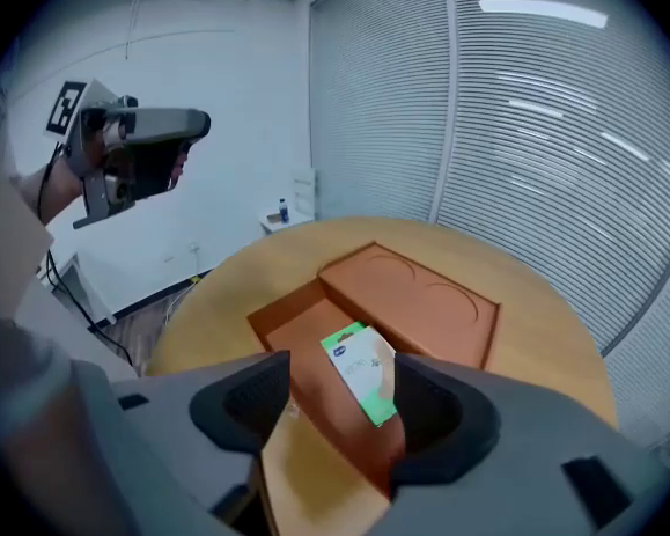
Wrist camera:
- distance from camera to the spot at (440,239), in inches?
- 22.1 inches
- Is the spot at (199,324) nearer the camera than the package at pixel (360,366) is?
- nope
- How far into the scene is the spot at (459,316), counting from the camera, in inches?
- 7.9 inches
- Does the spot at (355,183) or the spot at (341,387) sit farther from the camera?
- the spot at (355,183)
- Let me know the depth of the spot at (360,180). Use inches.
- 42.6 inches
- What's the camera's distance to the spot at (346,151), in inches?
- 42.0 inches
